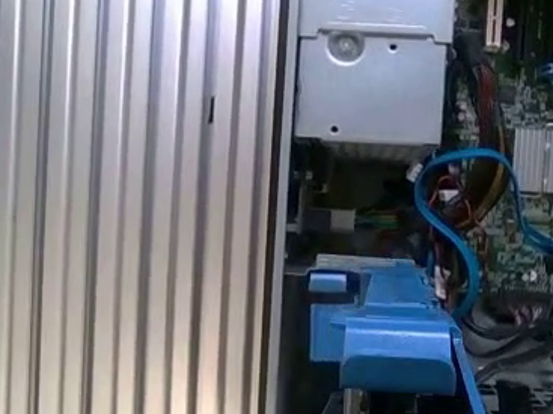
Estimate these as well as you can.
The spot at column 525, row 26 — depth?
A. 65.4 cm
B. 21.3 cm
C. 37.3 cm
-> C
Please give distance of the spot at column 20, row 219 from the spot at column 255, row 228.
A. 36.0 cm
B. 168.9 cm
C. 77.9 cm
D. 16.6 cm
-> D
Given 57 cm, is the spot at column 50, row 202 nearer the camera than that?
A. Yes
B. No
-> A
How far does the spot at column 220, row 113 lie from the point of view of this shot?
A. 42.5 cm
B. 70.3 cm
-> A
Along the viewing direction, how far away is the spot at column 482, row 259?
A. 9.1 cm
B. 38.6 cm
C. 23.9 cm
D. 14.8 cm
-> B
